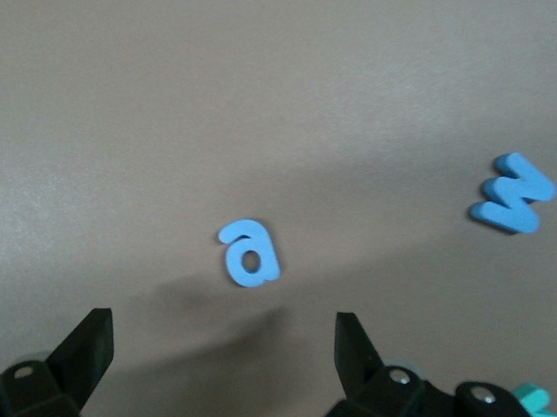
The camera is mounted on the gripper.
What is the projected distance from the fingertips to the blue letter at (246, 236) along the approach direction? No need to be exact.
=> 3cm.
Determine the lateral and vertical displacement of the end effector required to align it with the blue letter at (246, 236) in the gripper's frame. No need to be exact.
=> 1cm right, 4cm up.
